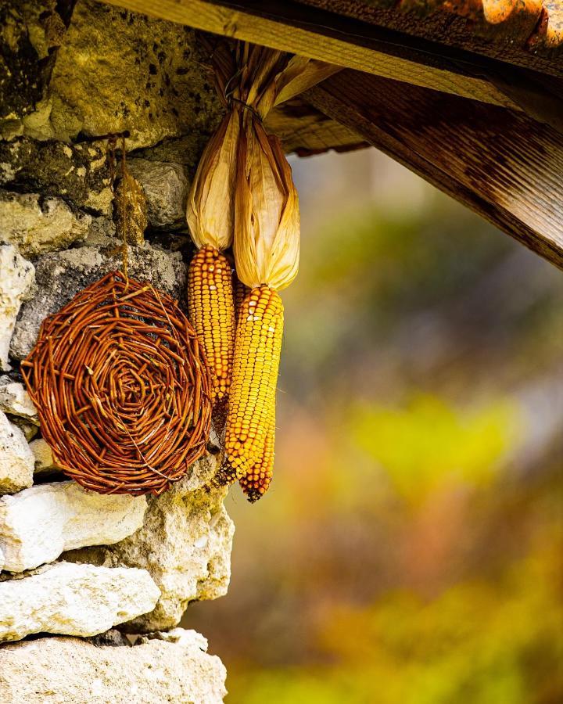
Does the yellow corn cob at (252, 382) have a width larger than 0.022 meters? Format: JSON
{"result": true}

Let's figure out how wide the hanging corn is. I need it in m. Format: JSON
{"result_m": 0.093}

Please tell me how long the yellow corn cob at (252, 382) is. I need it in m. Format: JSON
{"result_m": 0.185}

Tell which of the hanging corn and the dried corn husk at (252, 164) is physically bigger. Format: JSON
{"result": "hanging corn"}

